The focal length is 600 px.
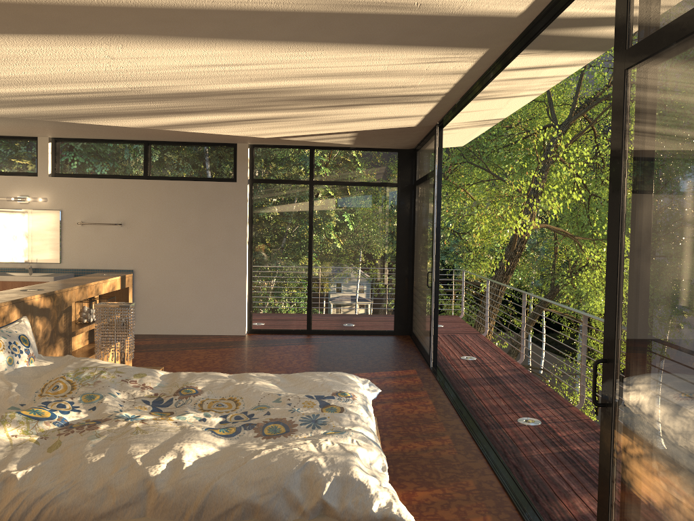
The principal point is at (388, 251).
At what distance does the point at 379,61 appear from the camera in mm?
3358

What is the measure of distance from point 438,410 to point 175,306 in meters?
4.33

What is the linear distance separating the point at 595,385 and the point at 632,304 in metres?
0.34

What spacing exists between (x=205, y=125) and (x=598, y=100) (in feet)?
35.9

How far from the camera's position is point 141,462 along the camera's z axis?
209cm

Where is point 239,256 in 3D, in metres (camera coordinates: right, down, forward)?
(-1.93, 0.06, 7.74)

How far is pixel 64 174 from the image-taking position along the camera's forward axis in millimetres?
7606

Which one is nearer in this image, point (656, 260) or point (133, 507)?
point (656, 260)

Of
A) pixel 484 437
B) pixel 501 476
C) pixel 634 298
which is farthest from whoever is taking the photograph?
pixel 484 437

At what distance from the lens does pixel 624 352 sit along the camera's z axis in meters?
1.98

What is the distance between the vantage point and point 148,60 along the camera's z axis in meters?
2.79

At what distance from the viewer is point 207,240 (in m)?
7.71

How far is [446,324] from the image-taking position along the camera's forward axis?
8995 millimetres

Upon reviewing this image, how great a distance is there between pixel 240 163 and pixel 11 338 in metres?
4.90

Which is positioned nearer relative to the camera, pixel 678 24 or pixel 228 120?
pixel 678 24

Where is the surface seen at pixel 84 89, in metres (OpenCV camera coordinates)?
(-1.59, -0.85, 3.13)

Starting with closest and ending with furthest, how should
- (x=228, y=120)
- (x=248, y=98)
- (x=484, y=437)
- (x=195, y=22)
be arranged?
(x=195, y=22)
(x=248, y=98)
(x=484, y=437)
(x=228, y=120)

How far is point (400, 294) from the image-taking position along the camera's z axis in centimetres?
802

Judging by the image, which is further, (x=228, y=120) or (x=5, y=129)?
(x=5, y=129)

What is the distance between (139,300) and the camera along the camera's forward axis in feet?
25.1

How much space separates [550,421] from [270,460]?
2.96 metres

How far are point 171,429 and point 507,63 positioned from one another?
111 inches

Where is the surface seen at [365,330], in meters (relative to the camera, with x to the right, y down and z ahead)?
(-0.31, 1.05, 8.02)
